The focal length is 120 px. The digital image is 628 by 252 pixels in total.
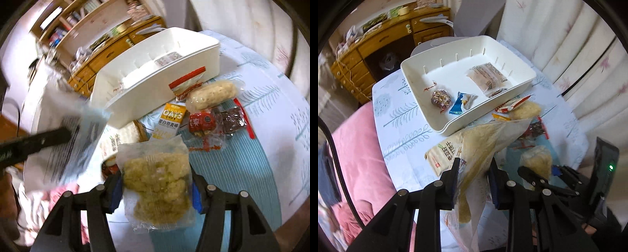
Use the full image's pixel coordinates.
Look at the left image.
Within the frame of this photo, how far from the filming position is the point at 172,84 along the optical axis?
8.26 inches

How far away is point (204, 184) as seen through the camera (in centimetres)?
7.2

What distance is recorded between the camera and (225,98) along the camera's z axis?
151mm

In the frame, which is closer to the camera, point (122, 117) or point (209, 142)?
point (209, 142)

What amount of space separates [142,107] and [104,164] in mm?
135

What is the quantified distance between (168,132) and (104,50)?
112.2 cm

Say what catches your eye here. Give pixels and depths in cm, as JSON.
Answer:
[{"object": "red-edged wrapper", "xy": [235, 118], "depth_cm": 14.9}, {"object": "teal striped mat", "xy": [232, 171], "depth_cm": 14.4}]

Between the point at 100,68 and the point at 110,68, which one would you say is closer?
the point at 110,68

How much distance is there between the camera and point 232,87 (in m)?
0.148

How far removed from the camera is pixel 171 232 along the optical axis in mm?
140

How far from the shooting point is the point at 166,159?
82 mm

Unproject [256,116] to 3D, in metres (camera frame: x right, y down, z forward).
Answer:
(0.181, -0.031, 0.153)

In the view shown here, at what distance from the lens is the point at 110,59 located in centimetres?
94.0

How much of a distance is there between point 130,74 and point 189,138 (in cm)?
32.7

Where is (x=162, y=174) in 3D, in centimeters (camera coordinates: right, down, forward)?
(0.4, 2.8, 7.7)

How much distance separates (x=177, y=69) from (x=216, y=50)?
90 millimetres

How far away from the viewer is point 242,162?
14.1 cm

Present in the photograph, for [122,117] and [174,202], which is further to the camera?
[122,117]
